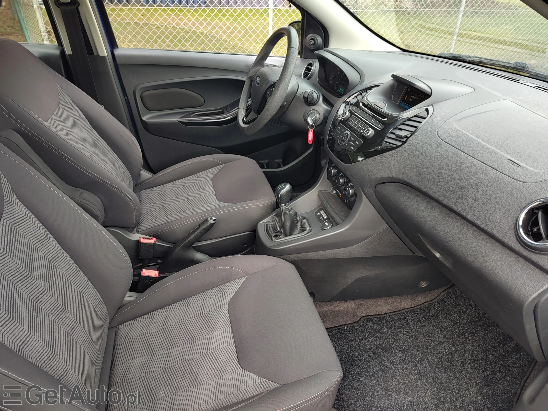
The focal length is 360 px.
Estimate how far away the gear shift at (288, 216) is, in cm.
110.3
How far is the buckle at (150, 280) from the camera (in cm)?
101.7
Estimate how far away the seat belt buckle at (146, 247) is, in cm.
111.9
